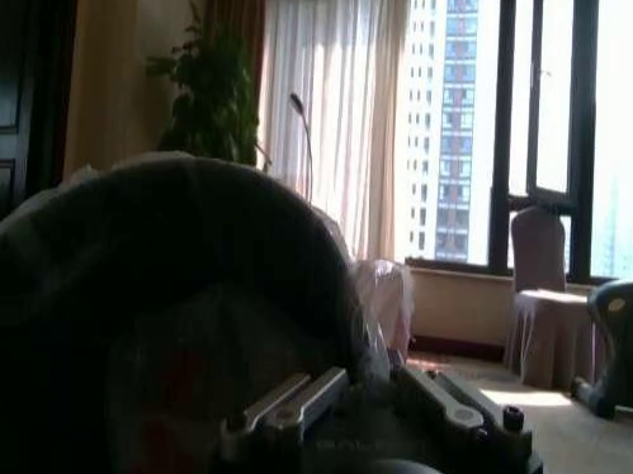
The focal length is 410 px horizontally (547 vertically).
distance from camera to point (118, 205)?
215 millimetres.
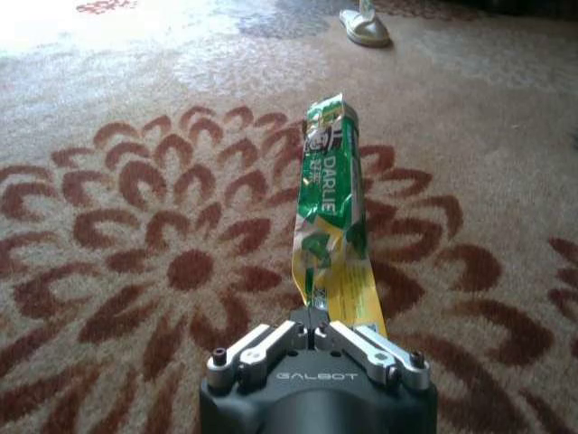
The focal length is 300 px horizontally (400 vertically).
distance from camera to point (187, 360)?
209 millimetres.
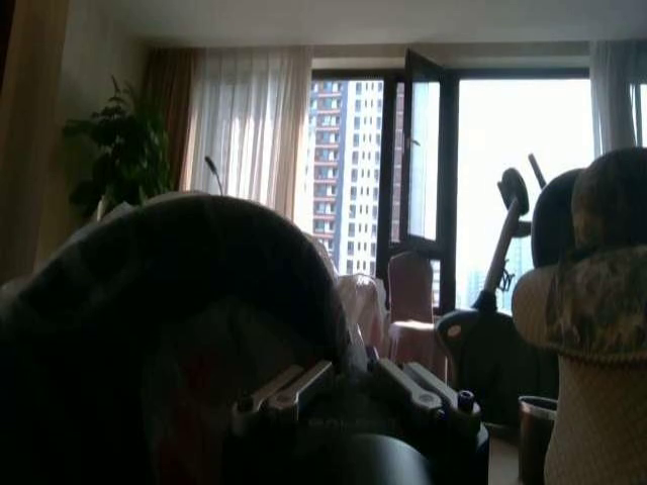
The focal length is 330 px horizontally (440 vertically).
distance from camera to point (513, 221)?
2111 millimetres.
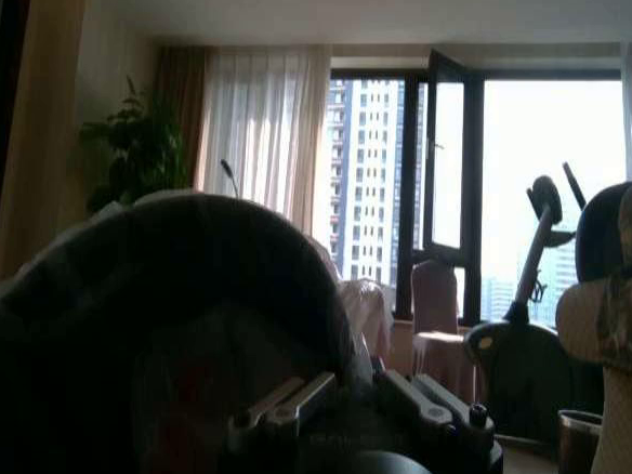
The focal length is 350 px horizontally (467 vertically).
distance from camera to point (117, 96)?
3126 millimetres.
